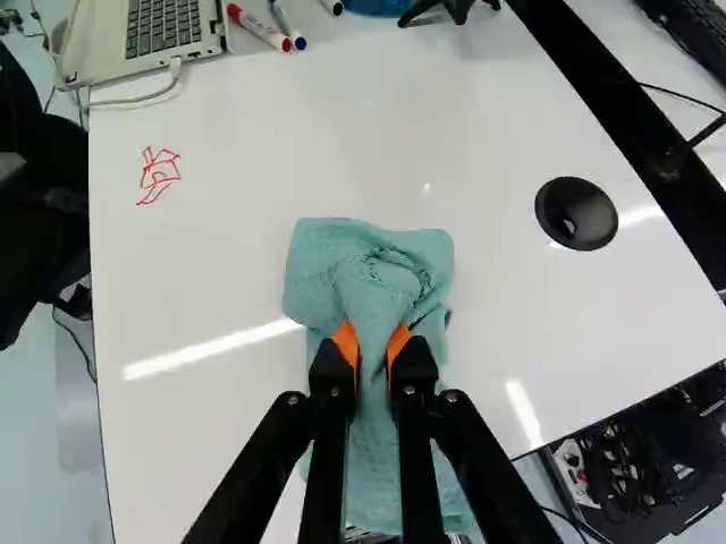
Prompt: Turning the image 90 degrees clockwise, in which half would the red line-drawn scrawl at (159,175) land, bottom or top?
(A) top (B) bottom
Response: A

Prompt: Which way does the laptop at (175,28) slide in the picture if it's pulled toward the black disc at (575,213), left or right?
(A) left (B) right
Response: B

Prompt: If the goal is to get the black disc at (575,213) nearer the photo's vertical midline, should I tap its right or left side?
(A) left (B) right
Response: B

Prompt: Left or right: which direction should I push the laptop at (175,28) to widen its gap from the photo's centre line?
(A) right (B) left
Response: B

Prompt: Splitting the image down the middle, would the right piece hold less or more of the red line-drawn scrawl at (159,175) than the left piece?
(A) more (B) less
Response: B

